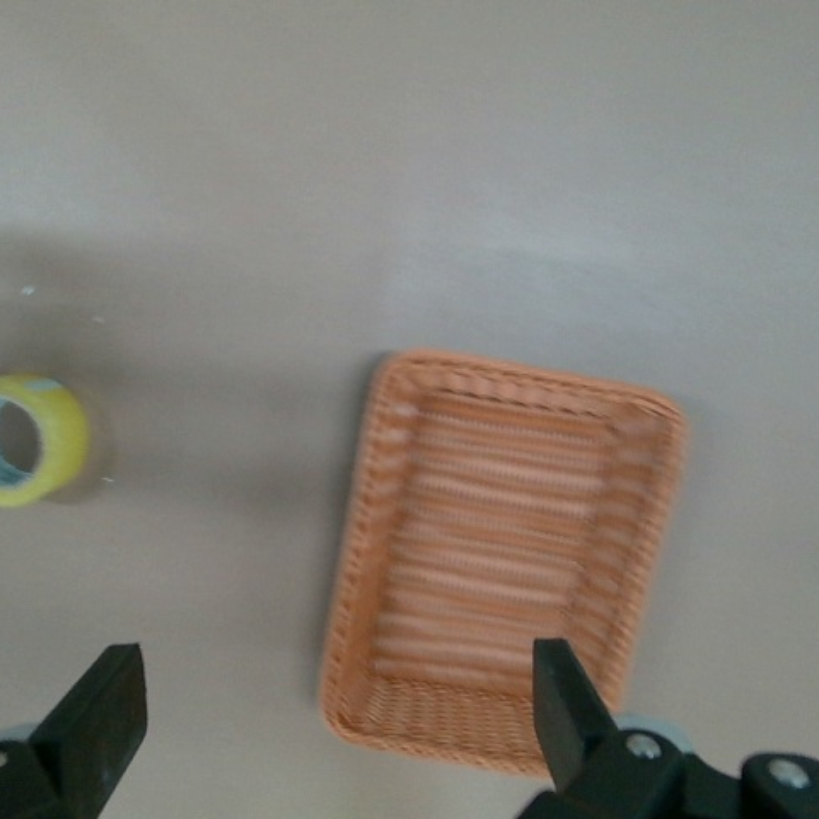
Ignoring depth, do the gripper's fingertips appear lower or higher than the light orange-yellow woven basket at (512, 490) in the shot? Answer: Lower.
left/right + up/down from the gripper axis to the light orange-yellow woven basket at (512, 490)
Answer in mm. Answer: Right by 128 mm and down by 57 mm.
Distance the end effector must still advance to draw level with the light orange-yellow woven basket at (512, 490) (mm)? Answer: 409 mm.
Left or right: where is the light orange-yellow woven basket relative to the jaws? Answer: Right.
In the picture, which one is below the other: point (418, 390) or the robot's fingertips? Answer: The robot's fingertips.
